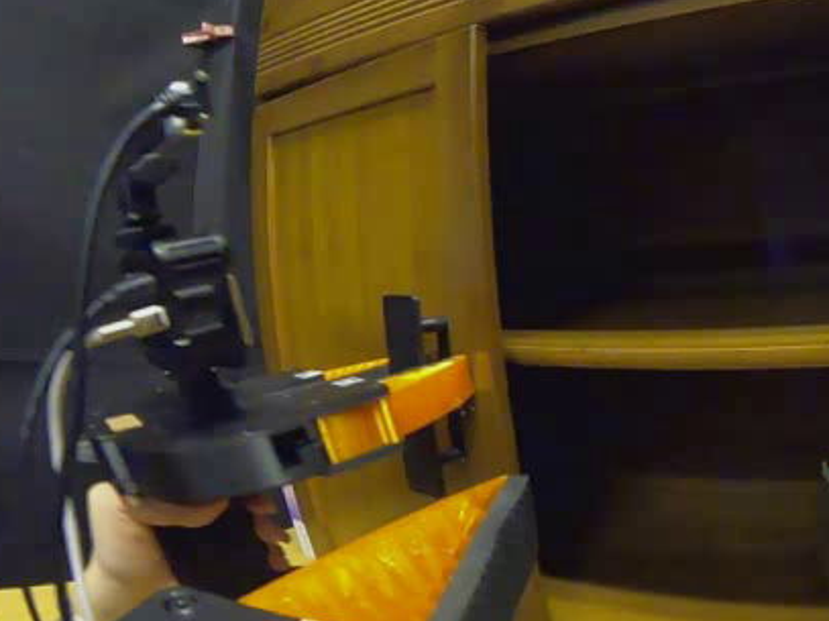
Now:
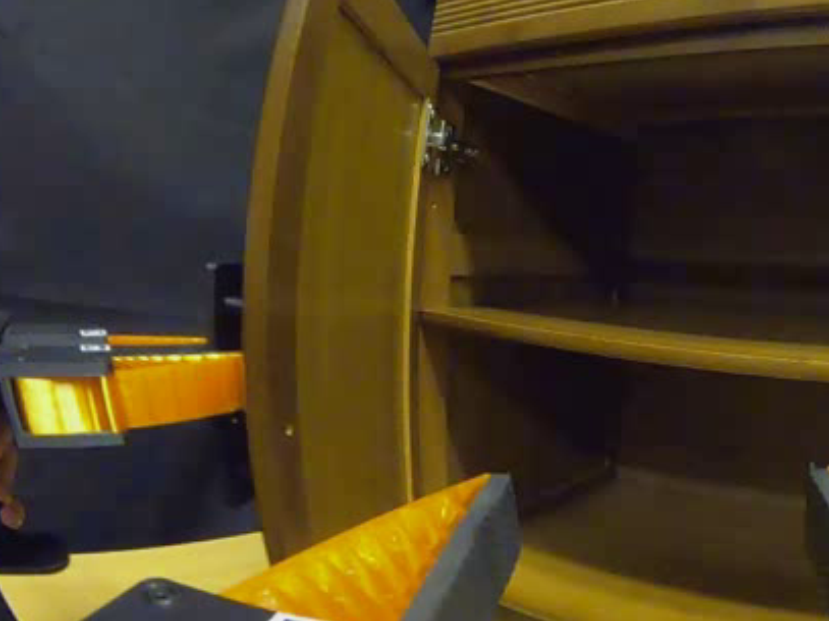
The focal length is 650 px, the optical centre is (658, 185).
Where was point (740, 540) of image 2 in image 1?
[635, 523]
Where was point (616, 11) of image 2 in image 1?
[393, 31]
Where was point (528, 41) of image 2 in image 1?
[329, 69]
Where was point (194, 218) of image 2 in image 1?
[111, 266]
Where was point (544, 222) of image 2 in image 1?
hidden
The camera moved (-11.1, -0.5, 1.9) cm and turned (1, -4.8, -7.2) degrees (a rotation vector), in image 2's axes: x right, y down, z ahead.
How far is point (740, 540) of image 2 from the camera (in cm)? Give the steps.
In image 1: (635, 523)
Lens distortion: too large to triangulate
Depth by eye ≈ 58.3 cm
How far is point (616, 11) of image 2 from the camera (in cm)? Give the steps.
In image 1: (393, 31)
Lens distortion: too large to triangulate
Depth by eye ≈ 44.0 cm
